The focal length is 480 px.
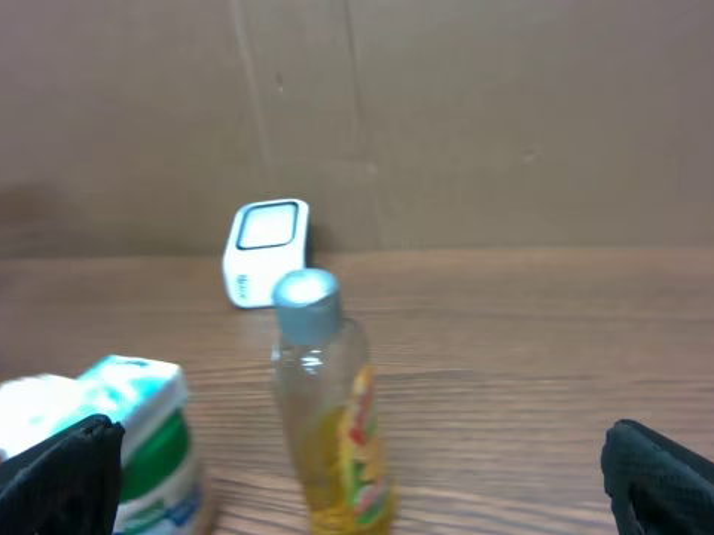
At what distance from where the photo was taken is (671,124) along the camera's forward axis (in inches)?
19.77

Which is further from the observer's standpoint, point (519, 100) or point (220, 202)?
point (220, 202)

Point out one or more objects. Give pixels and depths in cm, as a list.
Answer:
- white scanner (267, 248): 53.9 cm
- yellow bottle (326, 409): 22.4 cm
- green carton (146, 437): 25.3 cm

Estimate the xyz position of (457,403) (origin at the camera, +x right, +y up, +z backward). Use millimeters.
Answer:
(77, -103, -364)

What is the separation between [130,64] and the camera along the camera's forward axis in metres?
0.643

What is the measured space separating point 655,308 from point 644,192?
0.170 meters

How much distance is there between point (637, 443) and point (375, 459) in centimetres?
18.6

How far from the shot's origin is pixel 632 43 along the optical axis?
0.482 m

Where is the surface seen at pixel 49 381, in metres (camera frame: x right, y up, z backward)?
(-0.274, -0.102, -0.437)

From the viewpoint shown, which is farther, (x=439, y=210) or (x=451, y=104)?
(x=439, y=210)

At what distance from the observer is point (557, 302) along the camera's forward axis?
1.546 ft

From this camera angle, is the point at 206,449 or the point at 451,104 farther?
the point at 451,104

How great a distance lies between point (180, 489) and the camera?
268mm

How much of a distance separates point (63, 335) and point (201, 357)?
20.7 centimetres

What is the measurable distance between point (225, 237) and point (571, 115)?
49.0 centimetres

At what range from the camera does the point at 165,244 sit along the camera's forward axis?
2.488 ft

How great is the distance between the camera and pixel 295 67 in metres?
0.585

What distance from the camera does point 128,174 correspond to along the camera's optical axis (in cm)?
72.1
